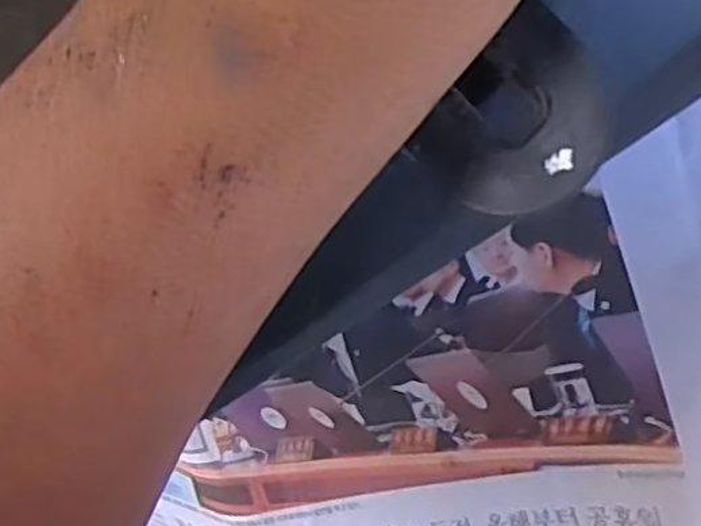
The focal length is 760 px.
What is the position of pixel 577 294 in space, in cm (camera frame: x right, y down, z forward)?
(7.0, 0.9, 24.6)

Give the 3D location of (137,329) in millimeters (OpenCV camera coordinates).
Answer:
(-29, 9, 101)

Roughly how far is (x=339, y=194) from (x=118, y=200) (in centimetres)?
3.1

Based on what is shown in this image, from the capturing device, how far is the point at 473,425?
275 millimetres

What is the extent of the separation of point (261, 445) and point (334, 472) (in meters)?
0.030

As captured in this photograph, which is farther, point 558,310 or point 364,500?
point 364,500

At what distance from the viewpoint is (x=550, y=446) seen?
0.270 meters

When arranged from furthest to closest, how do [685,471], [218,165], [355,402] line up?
1. [355,402]
2. [685,471]
3. [218,165]

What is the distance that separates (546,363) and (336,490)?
0.320 feet

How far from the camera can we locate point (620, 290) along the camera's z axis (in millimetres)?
242

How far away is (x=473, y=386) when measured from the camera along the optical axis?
268 millimetres

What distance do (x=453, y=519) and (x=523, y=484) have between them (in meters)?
0.031

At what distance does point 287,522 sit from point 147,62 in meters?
0.248

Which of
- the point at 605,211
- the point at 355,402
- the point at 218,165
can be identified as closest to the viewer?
the point at 218,165

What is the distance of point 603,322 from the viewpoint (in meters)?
0.249

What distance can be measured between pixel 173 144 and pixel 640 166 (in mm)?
165

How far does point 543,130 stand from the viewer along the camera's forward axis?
11.7 centimetres

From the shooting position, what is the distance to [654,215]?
22.8 cm

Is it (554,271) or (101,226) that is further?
(554,271)

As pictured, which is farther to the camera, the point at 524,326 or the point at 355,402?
the point at 355,402

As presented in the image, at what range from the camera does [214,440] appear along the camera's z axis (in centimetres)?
30.3

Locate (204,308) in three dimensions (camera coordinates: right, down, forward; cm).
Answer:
(-2.0, 0.6, 10.4)

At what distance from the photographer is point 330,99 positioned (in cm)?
9.6
